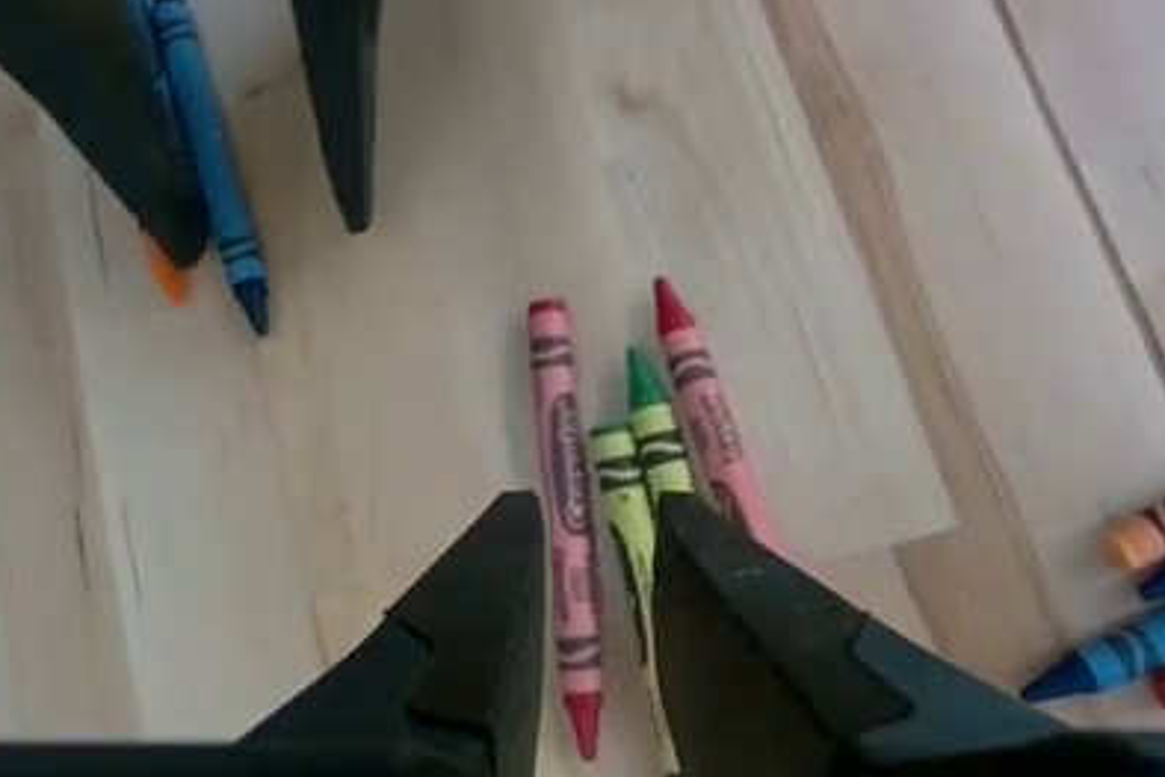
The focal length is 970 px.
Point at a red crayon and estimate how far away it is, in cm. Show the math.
Position in the image: (551, 344)
Edges: (549, 298), (590, 758)
Size in the image = sqrt((590 - 549)^2 + (758 - 298)^2) = 462 px
Real size ≈ 9.1 cm
Distance from the camera = focal length * real size / size in the image = 970 * 9.1 / 462 = 19.1 cm
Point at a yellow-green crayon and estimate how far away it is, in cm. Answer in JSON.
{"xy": [610, 444], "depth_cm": 19.2}
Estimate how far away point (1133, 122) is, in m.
0.189
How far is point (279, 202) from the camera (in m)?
0.226
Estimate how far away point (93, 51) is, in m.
0.188
